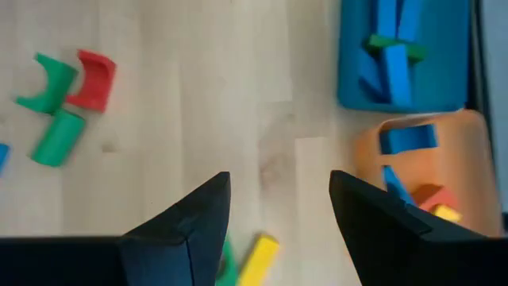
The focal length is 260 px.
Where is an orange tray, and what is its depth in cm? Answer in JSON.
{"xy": [420, 171], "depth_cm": 33.9}
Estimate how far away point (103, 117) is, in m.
0.31
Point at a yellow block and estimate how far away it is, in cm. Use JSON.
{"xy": [255, 258], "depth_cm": 30.0}
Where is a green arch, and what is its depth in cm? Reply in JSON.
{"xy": [58, 83], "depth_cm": 28.1}
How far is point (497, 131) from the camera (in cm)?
35.3
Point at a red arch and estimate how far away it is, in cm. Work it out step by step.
Location: (94, 79)
Endpoints: (85, 108), (98, 53)
Size in pixels = √((98 − 85)² + (108 − 53)²) = 57 px
Actual size ≈ 6.2 cm
Depth = focal length × actual size ÷ size in pixels = 260 × 6.2 ÷ 57 = 28.3 cm
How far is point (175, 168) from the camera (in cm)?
31.1
